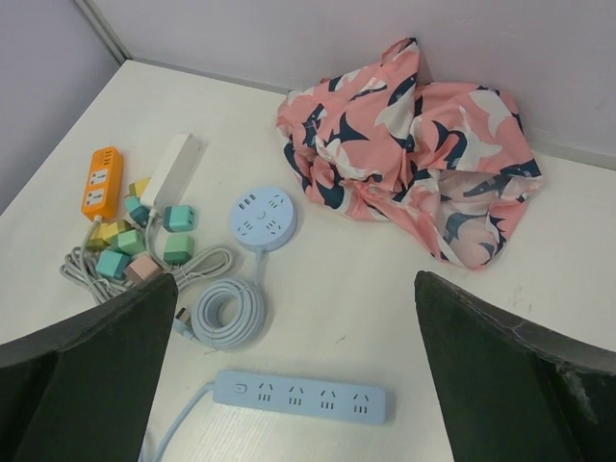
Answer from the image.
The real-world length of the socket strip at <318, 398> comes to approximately 0.226 metres.
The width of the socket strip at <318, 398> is 0.042 metres.
